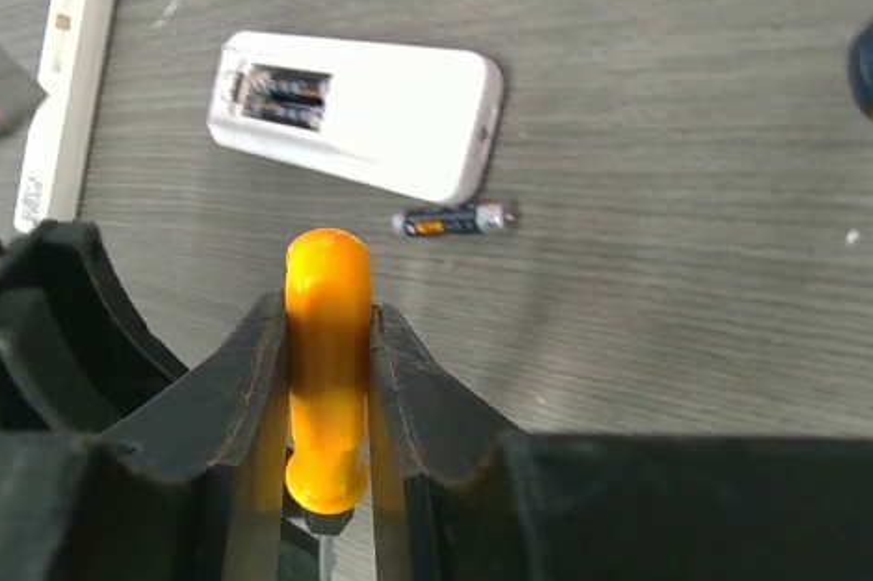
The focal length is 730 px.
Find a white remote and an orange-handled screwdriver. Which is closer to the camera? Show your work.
White remote: at (361, 119), depth: about 24.8 cm
Orange-handled screwdriver: at (327, 375), depth: about 13.3 cm
Comparison: 13.3 < 24.8
Closer: orange-handled screwdriver
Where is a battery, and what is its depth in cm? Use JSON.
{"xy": [456, 219], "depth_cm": 23.3}
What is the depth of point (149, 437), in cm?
7.7
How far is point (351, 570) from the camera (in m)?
0.260
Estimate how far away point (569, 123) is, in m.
0.220
